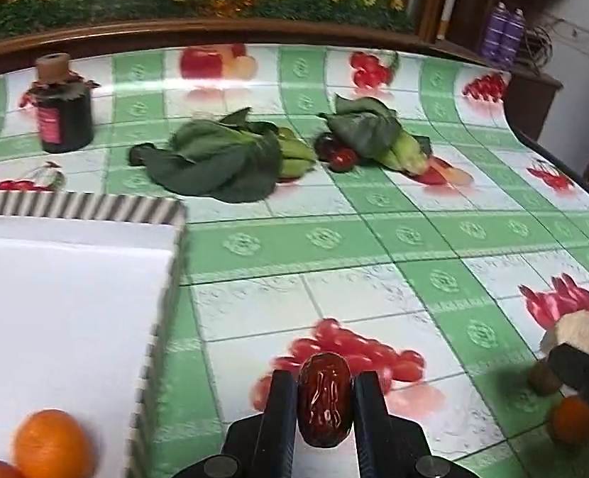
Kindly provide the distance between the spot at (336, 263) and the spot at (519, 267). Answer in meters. 0.154
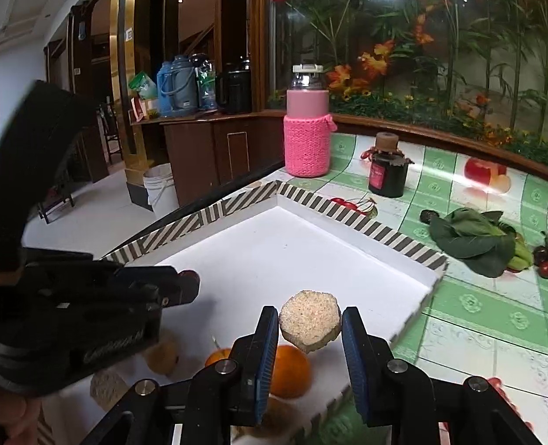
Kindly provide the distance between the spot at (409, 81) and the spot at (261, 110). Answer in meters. 0.727
